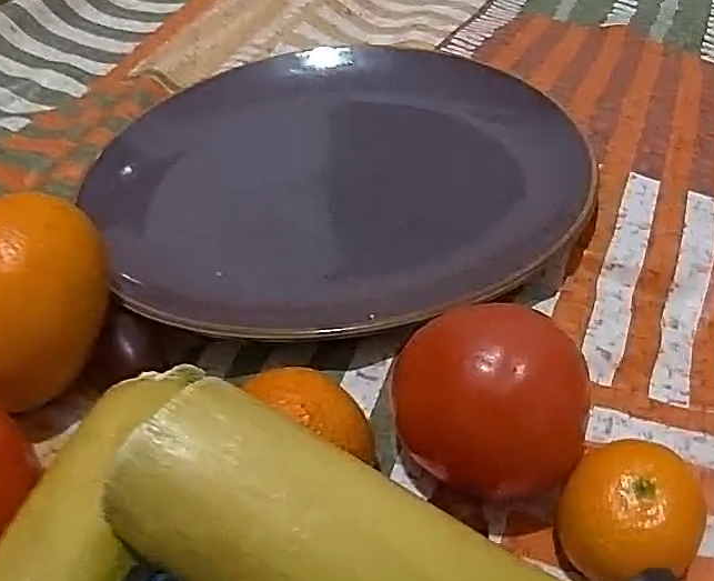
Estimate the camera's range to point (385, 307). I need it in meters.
Depth: 0.192 m.
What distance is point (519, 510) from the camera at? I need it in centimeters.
Its depth is about 15.2 cm.
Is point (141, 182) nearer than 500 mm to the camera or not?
yes
